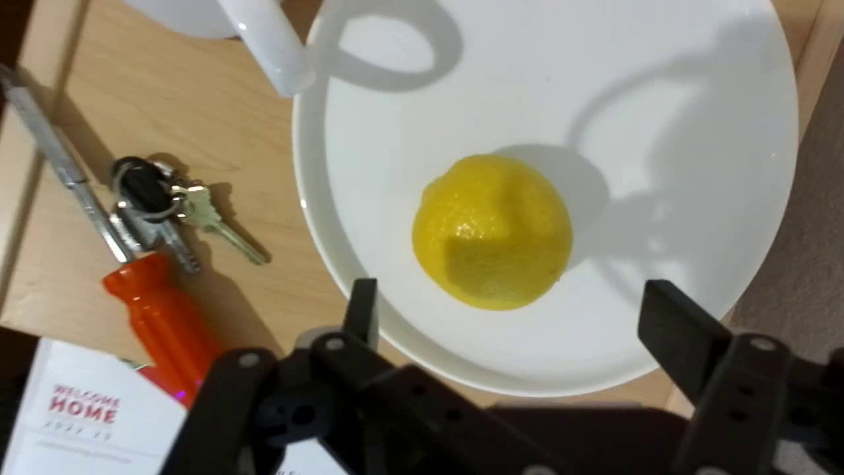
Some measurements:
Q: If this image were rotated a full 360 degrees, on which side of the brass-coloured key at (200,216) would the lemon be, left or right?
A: Right
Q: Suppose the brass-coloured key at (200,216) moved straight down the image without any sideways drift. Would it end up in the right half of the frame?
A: No
